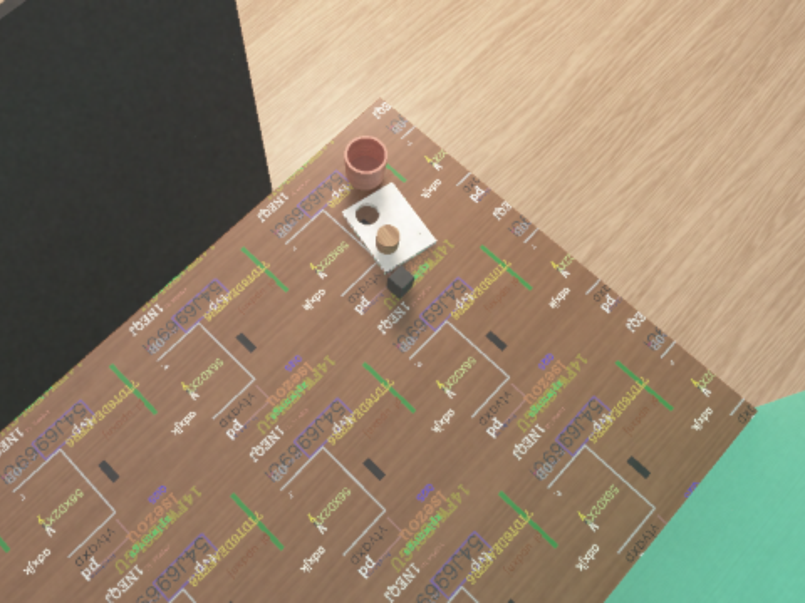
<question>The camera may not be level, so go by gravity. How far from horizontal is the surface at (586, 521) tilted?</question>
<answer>Approx. 0 degrees.</answer>
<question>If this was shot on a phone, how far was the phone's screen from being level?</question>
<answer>Approx. 19 degrees.</answer>
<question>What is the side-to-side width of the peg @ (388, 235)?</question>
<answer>Approx. 3.3 cm.</answer>
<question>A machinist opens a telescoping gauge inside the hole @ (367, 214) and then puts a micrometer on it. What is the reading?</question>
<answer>Approx. 3.5 cm.</answer>
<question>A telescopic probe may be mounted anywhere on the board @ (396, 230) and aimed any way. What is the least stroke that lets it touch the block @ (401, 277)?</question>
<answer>Approx. 1.1 cm.</answer>
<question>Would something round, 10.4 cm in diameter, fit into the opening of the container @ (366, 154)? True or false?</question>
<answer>False.</answer>
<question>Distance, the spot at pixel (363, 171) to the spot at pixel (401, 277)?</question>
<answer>Approx. 15.9 cm.</answer>
